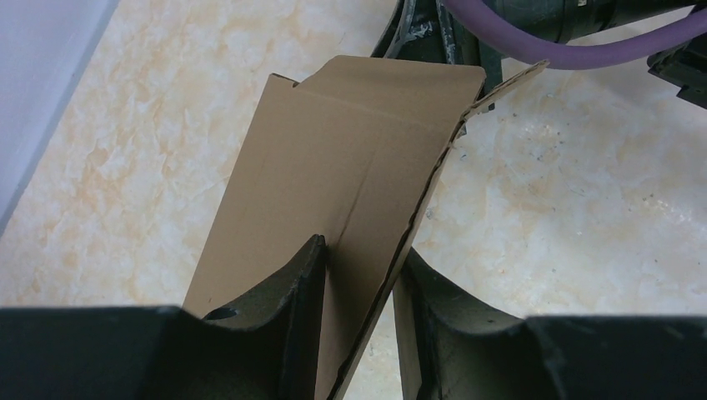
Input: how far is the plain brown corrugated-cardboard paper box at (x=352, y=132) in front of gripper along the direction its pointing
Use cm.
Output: 3.6 centimeters
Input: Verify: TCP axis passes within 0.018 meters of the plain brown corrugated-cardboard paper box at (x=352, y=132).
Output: no
